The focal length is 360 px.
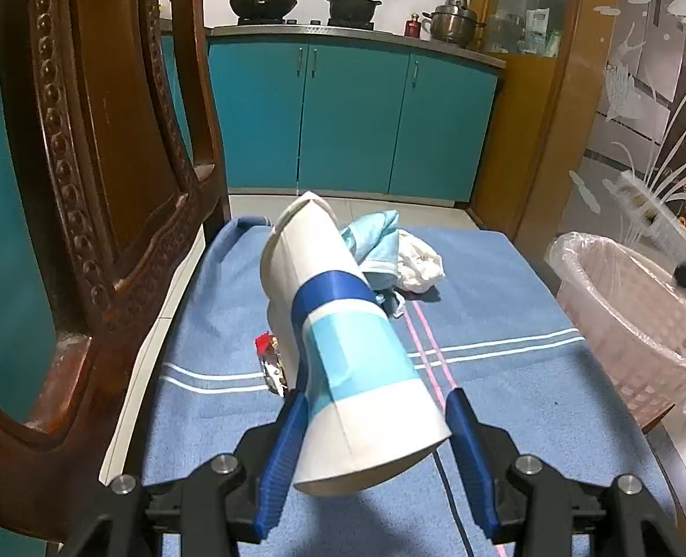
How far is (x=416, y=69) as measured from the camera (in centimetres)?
129.8

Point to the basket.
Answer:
(636, 319)

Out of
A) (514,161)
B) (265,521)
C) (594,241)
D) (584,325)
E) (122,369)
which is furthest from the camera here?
(514,161)

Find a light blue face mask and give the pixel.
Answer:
(374, 244)

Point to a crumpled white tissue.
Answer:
(418,267)

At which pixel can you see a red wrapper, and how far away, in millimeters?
[268,354], 260 millimeters

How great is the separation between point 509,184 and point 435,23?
101.1cm

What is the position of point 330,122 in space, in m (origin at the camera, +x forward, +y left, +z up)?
(1.425, 0.063, 0.672)

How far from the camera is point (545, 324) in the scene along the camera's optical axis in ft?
1.069

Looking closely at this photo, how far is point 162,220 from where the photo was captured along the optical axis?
246 millimetres

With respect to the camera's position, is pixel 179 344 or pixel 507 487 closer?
pixel 507 487

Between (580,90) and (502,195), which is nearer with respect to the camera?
(580,90)

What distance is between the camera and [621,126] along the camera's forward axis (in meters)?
0.691

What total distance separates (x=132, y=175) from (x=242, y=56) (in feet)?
4.441

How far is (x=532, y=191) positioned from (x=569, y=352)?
108.8 centimetres

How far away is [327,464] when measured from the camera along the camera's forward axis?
79 mm

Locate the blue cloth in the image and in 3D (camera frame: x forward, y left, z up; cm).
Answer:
(504,296), at (36.3, -17.8, -1.8)

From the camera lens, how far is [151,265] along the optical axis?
0.218 meters

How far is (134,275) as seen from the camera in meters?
0.196

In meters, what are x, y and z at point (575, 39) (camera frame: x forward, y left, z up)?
(0.807, -0.759, 0.852)

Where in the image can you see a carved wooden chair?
(101, 181)

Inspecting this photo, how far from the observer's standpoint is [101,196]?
16.5 centimetres

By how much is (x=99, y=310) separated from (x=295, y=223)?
118 mm
